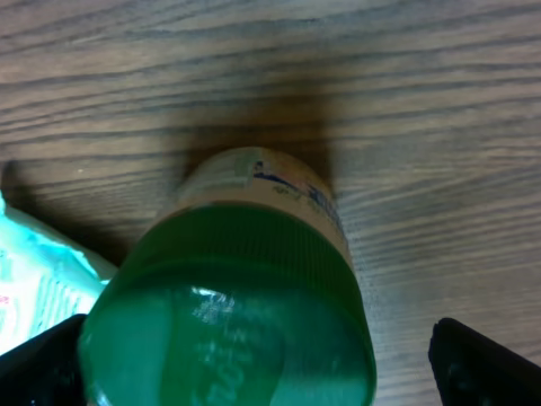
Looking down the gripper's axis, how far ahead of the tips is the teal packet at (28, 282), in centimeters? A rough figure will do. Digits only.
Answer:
5
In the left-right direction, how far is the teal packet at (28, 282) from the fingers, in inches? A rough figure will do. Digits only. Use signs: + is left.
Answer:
4
